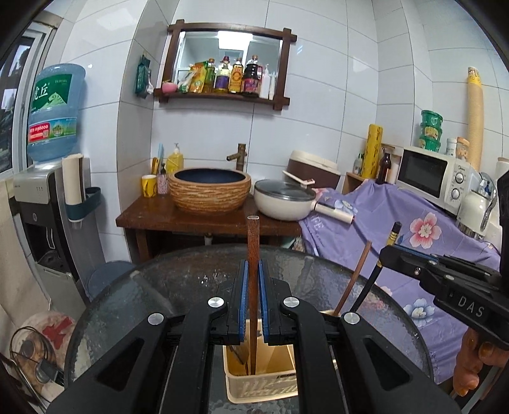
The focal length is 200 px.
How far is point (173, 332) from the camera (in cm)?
6.5
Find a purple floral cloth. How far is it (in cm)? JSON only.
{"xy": [366, 212], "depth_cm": 86.8}
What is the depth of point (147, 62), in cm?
62.2
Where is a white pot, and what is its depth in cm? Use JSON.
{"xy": [283, 203], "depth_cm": 77.5}
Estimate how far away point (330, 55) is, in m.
0.906
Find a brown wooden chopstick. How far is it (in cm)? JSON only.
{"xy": [253, 242], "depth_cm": 11.3}
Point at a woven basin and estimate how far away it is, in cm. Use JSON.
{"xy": [208, 189], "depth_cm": 72.2}
